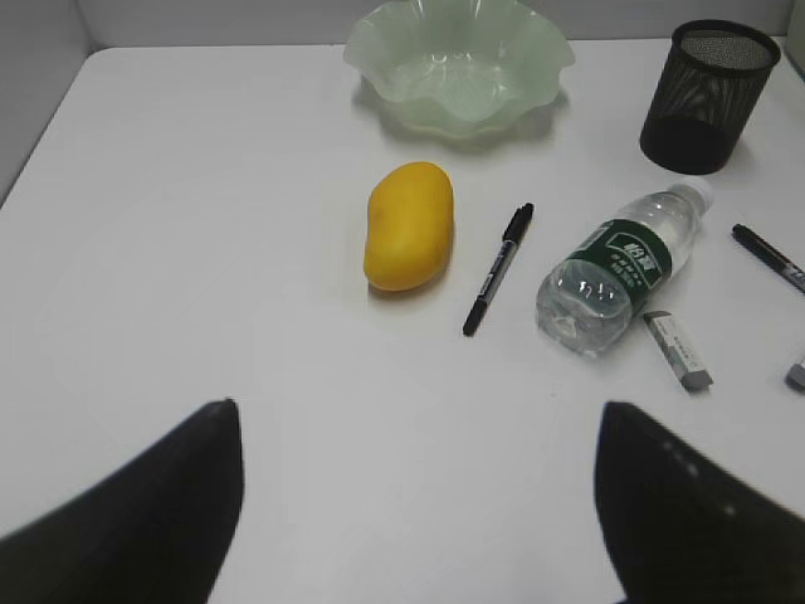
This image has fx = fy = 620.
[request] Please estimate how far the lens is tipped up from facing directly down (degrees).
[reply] 39°
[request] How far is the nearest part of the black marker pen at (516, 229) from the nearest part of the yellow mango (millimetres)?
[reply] 28 millimeters
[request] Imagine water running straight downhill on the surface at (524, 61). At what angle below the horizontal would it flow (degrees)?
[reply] 57°
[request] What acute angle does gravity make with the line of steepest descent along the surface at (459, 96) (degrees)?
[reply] 89°
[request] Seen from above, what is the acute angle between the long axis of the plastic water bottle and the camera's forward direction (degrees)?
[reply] 48°
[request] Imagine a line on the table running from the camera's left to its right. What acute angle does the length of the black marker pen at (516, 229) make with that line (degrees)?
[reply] 65°
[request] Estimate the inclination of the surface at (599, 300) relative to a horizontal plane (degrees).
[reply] 39°
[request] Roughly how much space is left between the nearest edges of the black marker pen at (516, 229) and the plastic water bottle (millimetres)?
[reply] 33 millimeters
